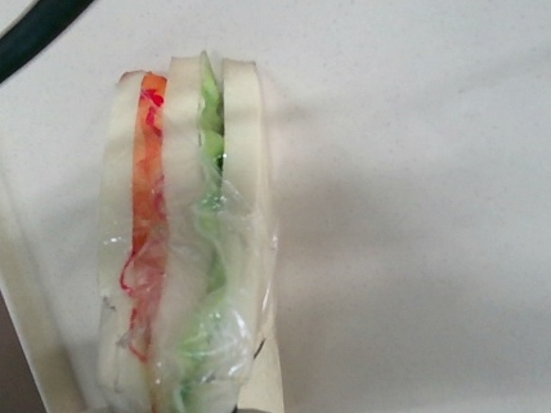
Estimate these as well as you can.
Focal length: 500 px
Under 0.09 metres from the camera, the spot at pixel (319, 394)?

nope

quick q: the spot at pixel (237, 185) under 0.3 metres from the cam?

yep

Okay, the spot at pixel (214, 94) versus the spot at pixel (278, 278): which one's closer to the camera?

the spot at pixel (214, 94)

